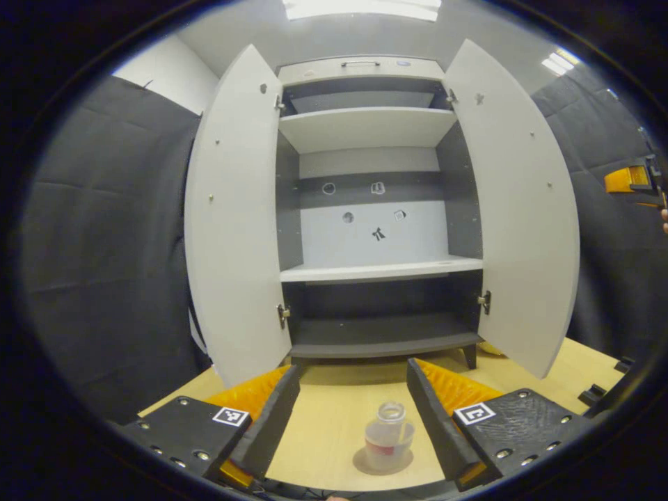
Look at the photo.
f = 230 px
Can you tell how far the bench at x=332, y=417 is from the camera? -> 35.8 cm.
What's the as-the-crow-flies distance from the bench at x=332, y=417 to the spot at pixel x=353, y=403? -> 7.1 cm.
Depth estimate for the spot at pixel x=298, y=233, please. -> 72.8 cm.
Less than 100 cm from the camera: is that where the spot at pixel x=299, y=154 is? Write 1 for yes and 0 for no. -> 1
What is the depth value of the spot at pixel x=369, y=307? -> 72.0 cm.
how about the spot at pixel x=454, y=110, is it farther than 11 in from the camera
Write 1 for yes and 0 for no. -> 1
